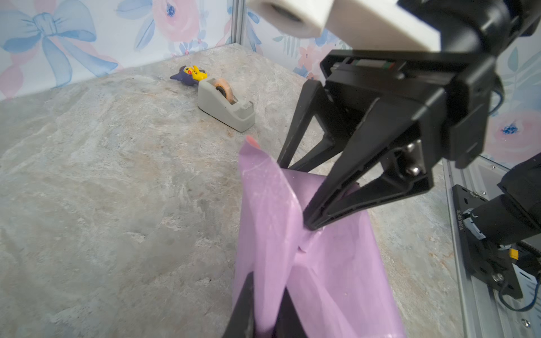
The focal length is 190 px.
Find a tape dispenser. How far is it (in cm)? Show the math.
Pixel: (226, 104)
Endpoints: (199, 83), (251, 126)
Apparent size = sqrt((251 - 199)^2 + (126 - 83)^2) = 67 px
Actual size ≈ 12.6 cm
Depth = focal length * actual size / apparent size = 190 * 12.6 / 67 = 35.7 cm
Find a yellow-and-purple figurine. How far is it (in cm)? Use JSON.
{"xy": [190, 75], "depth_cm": 41.4}
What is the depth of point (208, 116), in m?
0.385
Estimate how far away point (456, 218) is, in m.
0.356
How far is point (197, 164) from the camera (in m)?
0.305
